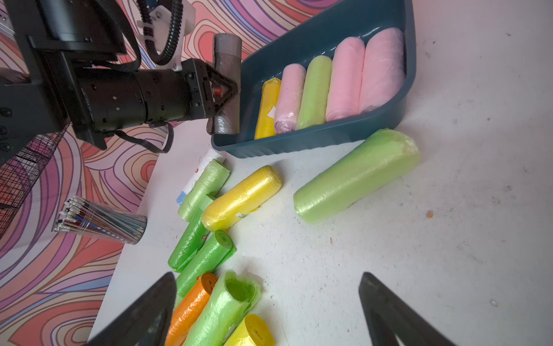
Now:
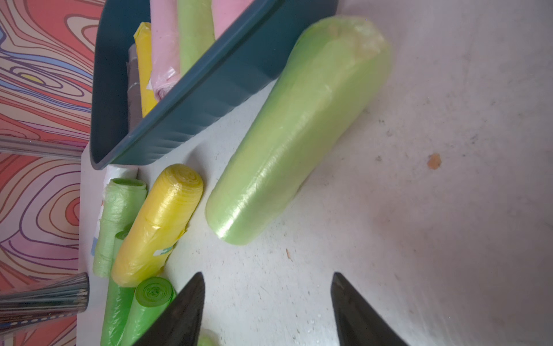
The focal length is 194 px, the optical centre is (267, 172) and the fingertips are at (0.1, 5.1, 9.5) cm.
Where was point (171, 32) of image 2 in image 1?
[295, 92]
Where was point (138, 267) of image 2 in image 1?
[222, 218]
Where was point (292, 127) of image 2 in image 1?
[362, 171]
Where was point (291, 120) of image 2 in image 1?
[363, 168]
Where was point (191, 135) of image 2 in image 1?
[284, 152]
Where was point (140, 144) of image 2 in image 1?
[252, 147]
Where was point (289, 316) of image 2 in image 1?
[321, 275]
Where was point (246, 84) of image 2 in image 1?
[337, 140]
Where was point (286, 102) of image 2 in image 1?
[362, 159]
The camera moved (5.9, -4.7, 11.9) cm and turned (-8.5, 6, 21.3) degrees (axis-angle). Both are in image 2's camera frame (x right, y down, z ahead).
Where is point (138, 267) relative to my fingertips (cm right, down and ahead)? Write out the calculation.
In image 1: (222, 218)
Lens distortion: small
Without the rotation = (222, 218) rotated by (8.5, -6, -21.3) degrees = (217, 207)
Shift in x = 217 − 138 = 79 px
Pixels from centre = 217 − 267 = -50 px
Depth = (focal length × move right − pixels from centre × move ahead) / shift = (194 × 5.9 − (-50) × 11.9) / 79 = (1144.6 − (-595)) / 79 = 1739.6 / 79 = 22.0 cm
Right of the camera ≈ -14.6 cm
Down from the camera ≈ 10.0 cm
Offset = (right, down, depth) − fingertips = (-14.6, 10.0, 22.0) − (0.1, 5.1, 9.5) = (-14.7, 4.9, 12.5) cm
Would the fingertips close on that exact spot? no
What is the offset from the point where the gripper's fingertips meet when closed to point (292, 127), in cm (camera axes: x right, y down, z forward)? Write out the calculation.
In image 1: (362, 171)
Lens distortion: small
Without the rotation = (362, 171) rotated by (8.5, -6, -21.3) degrees = (328, 113)
Shift in x = 328 − 292 = 36 px
Pixels from centre = 328 − 267 = 61 px
Depth = (focal length × move right − pixels from centre × move ahead) / shift = (194 × 5.9 − 61 × 11.9) / 36 = (1144.6 − 725.9) / 36 = 418.7 / 36 = 11.6 cm
Right of the camera ≈ 1.5 cm
Down from the camera ≈ -2.5 cm
Offset = (right, down, depth) − fingertips = (1.5, -2.5, 11.6) − (0.1, 5.1, 9.5) = (1.4, -7.6, 2.1) cm
Would the fingertips close on that exact spot? no
